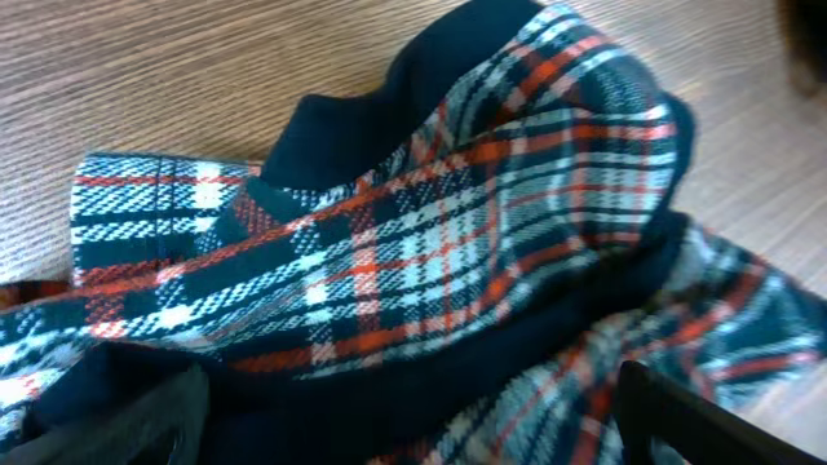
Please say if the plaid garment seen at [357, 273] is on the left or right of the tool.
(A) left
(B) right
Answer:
(A)
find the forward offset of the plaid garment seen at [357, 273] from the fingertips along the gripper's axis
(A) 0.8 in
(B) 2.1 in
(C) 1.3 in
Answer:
(C)
